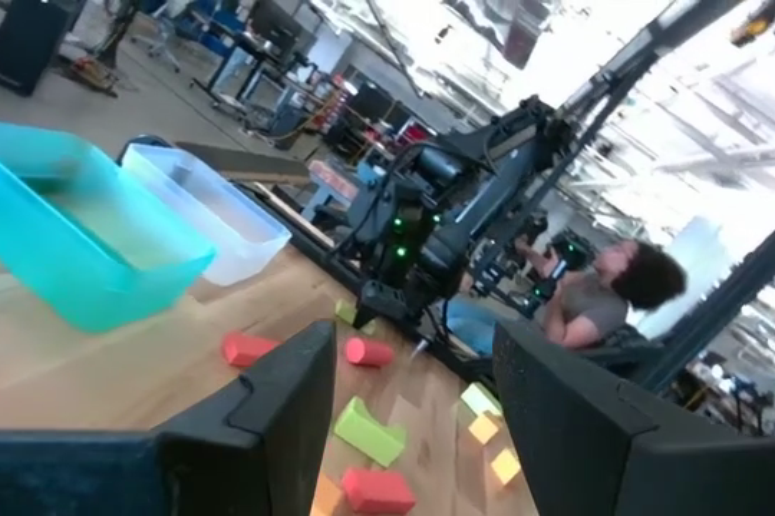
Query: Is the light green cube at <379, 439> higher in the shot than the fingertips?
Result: No
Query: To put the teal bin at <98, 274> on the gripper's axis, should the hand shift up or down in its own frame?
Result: Down
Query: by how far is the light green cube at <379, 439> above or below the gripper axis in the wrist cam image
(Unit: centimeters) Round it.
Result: Down 24 cm
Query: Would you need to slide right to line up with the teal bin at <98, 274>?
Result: No
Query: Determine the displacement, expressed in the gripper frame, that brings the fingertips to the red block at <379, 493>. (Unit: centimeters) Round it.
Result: Left 1 cm; down 25 cm; forward 19 cm
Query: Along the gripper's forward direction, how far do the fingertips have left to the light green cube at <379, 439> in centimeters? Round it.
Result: Approx. 25 cm
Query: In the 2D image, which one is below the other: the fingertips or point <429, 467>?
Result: Point <429, 467>
